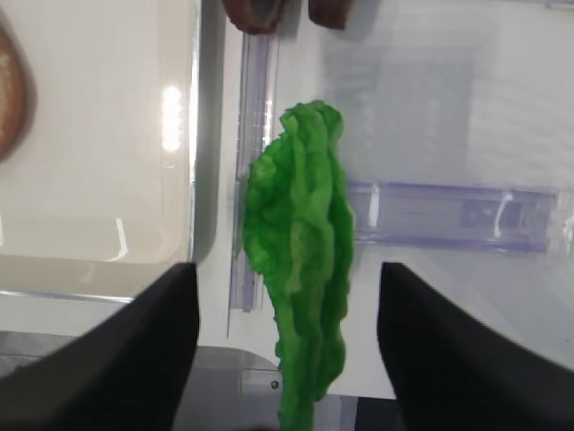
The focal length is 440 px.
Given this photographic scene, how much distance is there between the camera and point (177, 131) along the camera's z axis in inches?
8.86

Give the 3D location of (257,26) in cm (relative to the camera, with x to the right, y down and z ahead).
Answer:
(-1.2, -6.6, 16.5)

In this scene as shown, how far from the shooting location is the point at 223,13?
0.705 feet

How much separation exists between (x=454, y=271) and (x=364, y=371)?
7.8 cm

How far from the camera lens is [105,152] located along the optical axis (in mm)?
228

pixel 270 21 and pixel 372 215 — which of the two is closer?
pixel 270 21

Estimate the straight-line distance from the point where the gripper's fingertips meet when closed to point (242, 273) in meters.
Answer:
0.13

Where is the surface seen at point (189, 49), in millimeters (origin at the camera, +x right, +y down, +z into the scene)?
(-49, -75, 217)

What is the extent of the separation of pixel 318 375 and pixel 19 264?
182 millimetres

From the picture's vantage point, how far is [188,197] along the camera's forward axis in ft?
0.76

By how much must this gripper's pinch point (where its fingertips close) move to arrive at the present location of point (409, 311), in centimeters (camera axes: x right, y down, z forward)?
(2.7, -0.1, -2.5)

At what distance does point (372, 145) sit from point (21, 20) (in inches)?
7.22

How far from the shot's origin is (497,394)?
0.06 m

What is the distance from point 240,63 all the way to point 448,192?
0.13 m

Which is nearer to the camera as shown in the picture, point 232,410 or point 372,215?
point 372,215

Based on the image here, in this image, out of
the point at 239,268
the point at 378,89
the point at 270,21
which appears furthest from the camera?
the point at 239,268

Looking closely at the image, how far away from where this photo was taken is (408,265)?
0.24 meters

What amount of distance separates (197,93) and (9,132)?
9.2cm

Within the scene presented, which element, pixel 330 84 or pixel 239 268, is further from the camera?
pixel 239 268

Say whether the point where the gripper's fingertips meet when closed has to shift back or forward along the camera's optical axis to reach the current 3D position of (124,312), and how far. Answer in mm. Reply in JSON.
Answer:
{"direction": "back", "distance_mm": 32}

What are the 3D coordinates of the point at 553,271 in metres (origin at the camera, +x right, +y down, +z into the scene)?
(0.144, 0.038, 0.241)

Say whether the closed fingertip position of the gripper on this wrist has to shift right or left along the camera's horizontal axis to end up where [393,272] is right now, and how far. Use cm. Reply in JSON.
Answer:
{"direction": "right", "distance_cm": 2.6}

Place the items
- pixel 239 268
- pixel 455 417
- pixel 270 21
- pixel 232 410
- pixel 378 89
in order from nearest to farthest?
1. pixel 455 417
2. pixel 270 21
3. pixel 378 89
4. pixel 239 268
5. pixel 232 410

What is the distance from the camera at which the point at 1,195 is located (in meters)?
0.23

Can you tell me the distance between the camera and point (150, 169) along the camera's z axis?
230 mm

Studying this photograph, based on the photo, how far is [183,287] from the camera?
105mm

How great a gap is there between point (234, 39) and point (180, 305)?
0.15 meters
